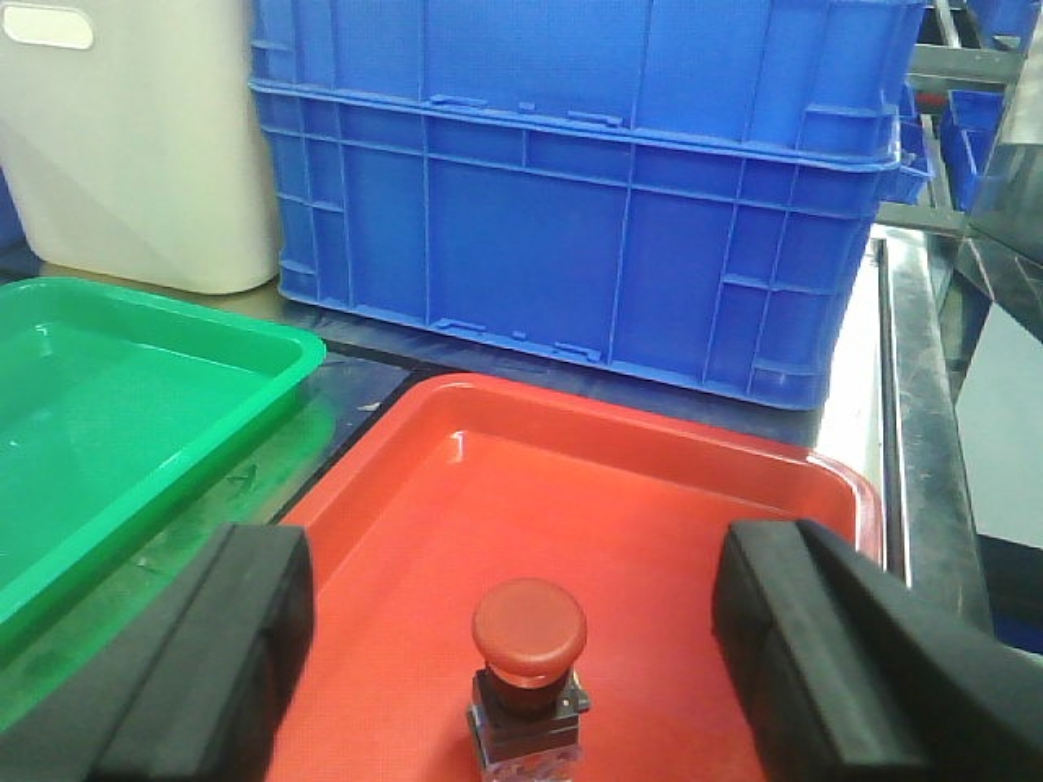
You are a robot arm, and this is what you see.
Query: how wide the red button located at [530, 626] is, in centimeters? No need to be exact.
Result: 4 centimeters
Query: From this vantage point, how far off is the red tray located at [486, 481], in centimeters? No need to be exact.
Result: 45 centimeters
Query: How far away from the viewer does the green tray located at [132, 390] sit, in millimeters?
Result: 521 millimeters
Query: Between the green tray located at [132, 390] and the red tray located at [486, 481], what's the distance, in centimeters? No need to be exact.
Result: 24 centimeters
